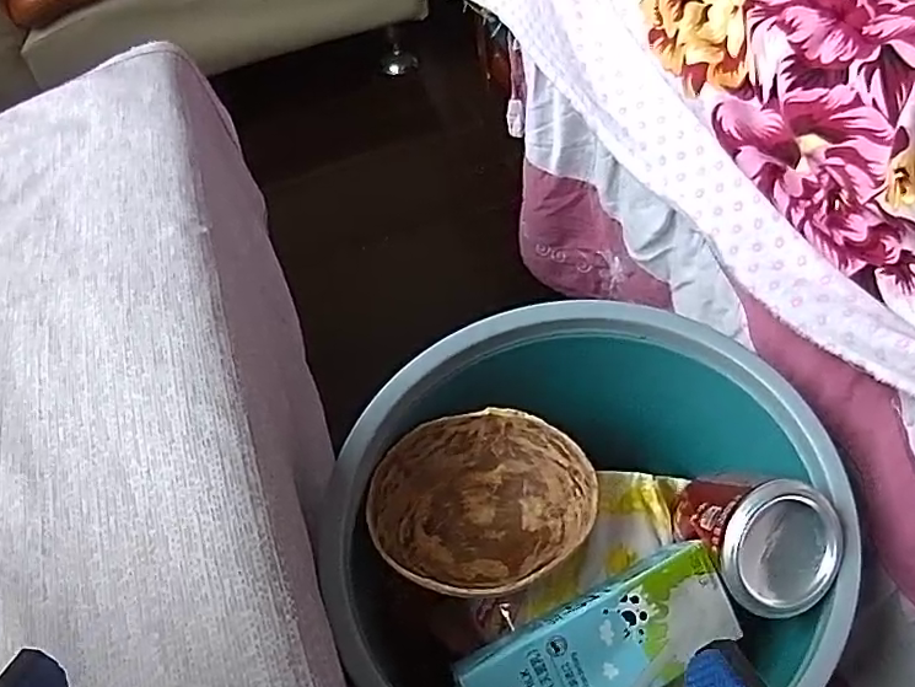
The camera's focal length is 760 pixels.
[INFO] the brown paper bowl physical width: 10.7 centimetres
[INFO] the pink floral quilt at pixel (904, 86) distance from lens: 23.9 centimetres
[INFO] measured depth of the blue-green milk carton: 29.6 centimetres
